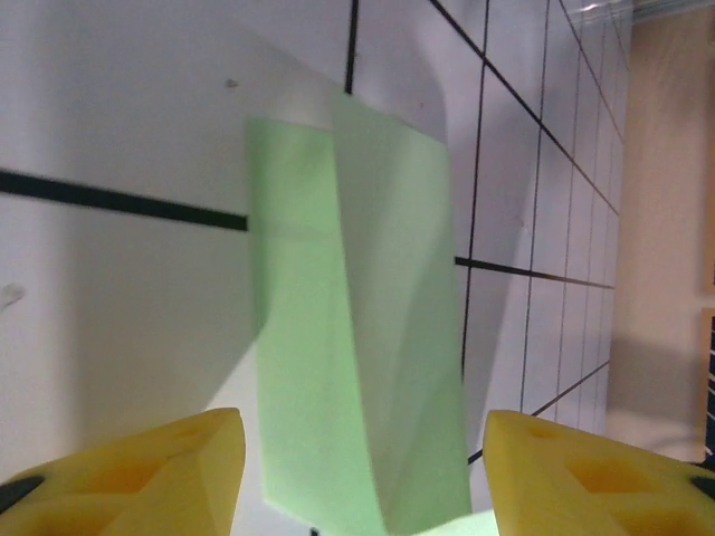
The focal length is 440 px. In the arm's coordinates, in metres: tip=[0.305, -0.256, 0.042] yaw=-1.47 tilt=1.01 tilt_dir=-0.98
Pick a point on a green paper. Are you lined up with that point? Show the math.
Green paper: at (361, 413)
Spot straight below the gripper: (259, 400)
Error right in the picture ≈ 0.043 m
Error up in the picture ≈ -0.015 m
Picture right, in the arm's axes = (cos(yaw), sin(yaw)) = (cos(-1.47), sin(-1.47)) = (0.101, -0.995)
Picture up, in the arm's axes = (-sin(yaw), cos(yaw)) = (0.995, 0.101)
Move = error right × picture right + error up × picture up = 0.043 × (0.101, -0.995) + (-0.015) × (0.995, 0.101) = (-0.011, -0.044) m
Goal = tip + move = (0.305, -0.256) + (-0.011, -0.044) = (0.294, -0.300) m
Distance to move = √((-0.011)² + (-0.044)²) = 0.045 m
Lined up (within 0.02 m)? 0.045 ≥ 0.02, so no
